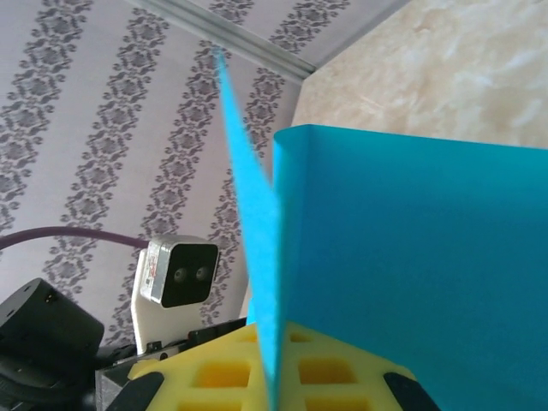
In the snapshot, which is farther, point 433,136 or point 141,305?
point 433,136

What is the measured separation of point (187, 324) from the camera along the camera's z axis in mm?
218

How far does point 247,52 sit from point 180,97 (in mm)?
176

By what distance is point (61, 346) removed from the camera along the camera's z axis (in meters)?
0.203

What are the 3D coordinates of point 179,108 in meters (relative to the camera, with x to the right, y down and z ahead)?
(-0.191, -0.203, 0.675)

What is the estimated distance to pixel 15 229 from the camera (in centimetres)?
57.7

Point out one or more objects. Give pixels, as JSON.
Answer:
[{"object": "paper", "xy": [411, 257]}]

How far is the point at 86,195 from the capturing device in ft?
2.025

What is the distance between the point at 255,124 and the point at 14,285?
1.776 ft

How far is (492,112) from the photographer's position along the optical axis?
294mm

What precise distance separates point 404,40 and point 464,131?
0.201 m

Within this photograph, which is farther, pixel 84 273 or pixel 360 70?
pixel 84 273

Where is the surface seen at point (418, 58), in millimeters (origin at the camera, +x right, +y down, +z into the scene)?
(176, -185, 409)

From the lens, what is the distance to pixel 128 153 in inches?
25.27

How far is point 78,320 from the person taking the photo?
217 mm

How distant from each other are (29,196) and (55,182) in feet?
0.152

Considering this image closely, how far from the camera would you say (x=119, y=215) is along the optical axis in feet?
2.093

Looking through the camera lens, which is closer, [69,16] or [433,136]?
[433,136]
